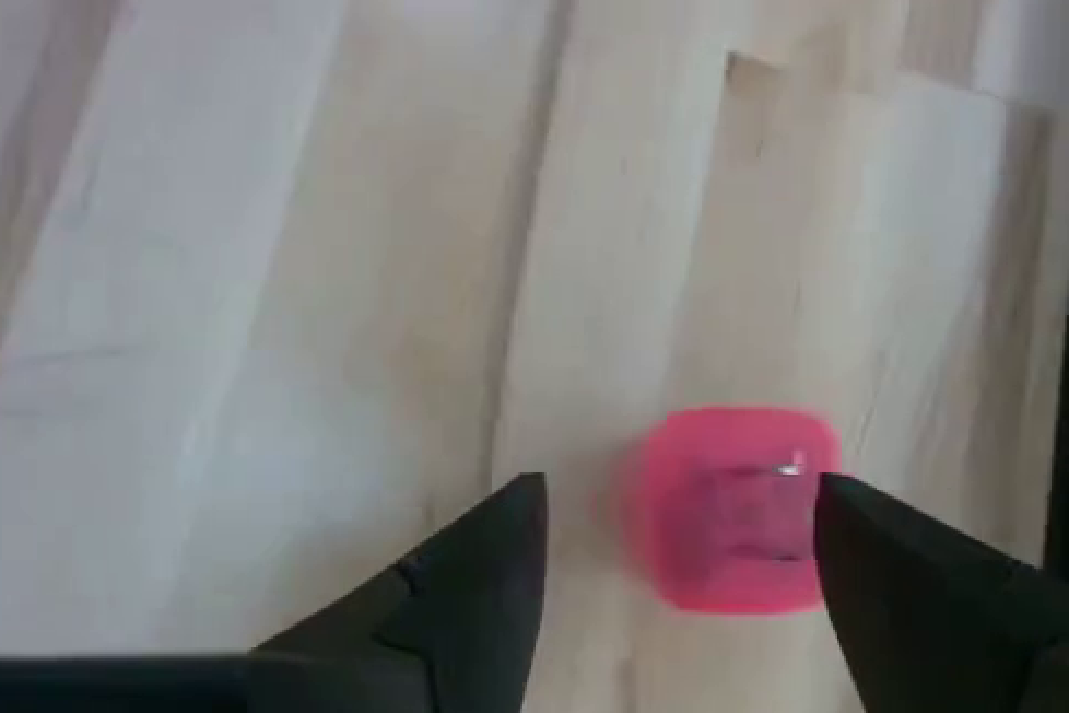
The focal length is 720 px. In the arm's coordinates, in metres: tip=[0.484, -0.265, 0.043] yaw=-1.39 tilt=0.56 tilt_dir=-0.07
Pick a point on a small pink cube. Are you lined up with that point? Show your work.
Small pink cube: at (731, 462)
Going straight down, the gripper lands at: (657, 510)
Gap right in the image ≈ 0.014 m
Gap up in the image ≈ 0.010 m
Image right, in the arm's axes = (cos(yaw), sin(yaw)) = (cos(-1.39), sin(-1.39)) = (0.180, -0.984)
Image up, in the arm's axes = (-sin(yaw), cos(yaw)) = (0.984, 0.180)
Move = gap right × image right + gap up × image up = 0.014 × (0.180, -0.984) + 0.010 × (0.984, 0.180) = (0.012, -0.012) m
Target = tip + move = (0.484, -0.265) + (0.012, -0.012) = (0.496, -0.277) m
Length of the move = √(0.012² + (-0.012)²) = 0.017 m
Lined up (within 0.02 m)? 0.017 < 0.02, so yes
